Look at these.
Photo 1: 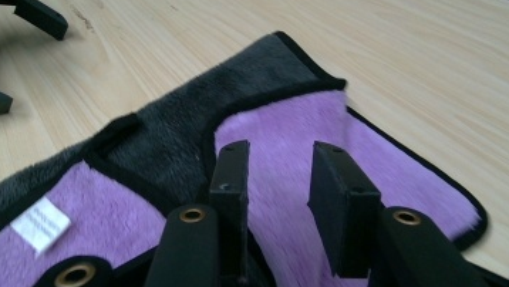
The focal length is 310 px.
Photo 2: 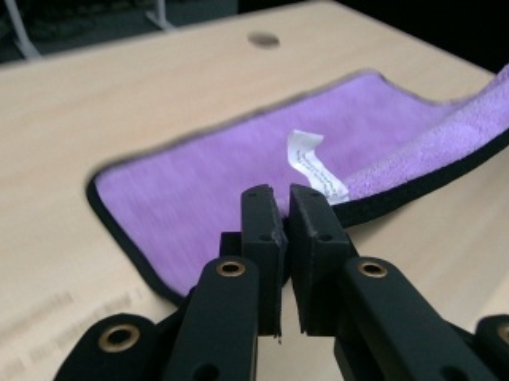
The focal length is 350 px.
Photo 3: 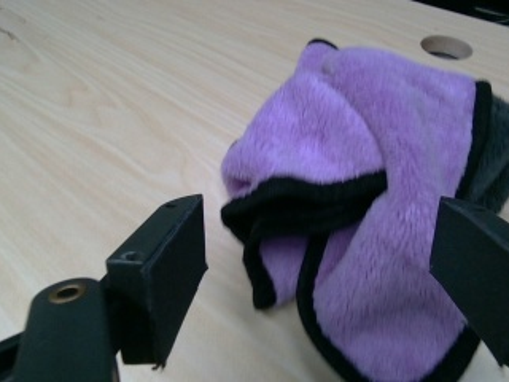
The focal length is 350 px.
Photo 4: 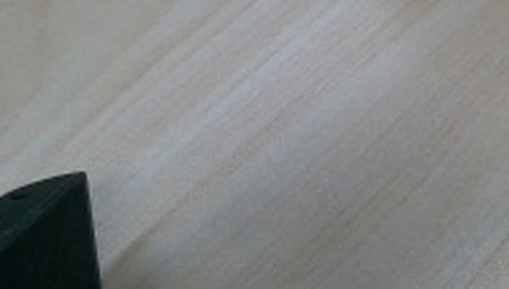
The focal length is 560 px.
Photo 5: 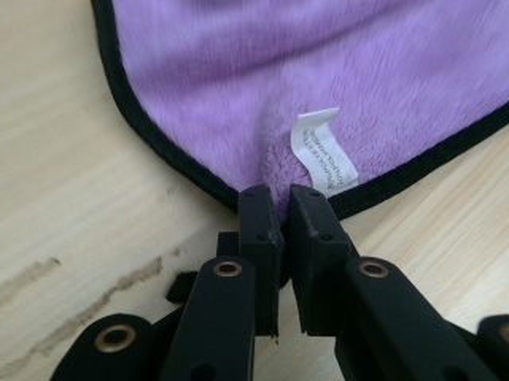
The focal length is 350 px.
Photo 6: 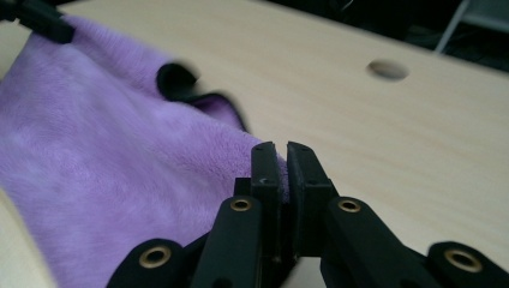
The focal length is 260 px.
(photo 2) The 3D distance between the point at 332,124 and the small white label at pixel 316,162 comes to 7.2cm.
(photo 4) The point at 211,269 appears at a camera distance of 9.9cm.
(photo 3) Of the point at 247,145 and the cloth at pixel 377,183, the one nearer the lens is the cloth at pixel 377,183.
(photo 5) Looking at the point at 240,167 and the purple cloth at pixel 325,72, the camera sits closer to the point at 240,167.
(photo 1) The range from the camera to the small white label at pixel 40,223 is 16.2cm.
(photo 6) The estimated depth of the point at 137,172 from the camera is 20.8cm.
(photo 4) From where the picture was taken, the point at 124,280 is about 9.9cm away.
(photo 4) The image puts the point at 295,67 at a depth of 11.7cm.
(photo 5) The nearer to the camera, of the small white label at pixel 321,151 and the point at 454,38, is the small white label at pixel 321,151.
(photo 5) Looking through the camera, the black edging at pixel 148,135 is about 13.0cm away.
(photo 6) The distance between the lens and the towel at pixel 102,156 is 21.3cm.
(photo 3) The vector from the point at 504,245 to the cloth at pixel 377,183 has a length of 7.4cm.
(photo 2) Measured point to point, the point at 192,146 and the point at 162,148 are 2.9cm apart.
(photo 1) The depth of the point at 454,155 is 20.3cm.
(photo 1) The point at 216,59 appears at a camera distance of 26.7cm.
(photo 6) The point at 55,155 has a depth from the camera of 21.5cm.
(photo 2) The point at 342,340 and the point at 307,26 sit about 59.3cm from each other.
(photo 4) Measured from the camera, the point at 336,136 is 10.9cm away.
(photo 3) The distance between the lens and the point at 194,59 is 32.8cm.
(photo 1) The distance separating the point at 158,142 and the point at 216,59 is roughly 10.5cm.
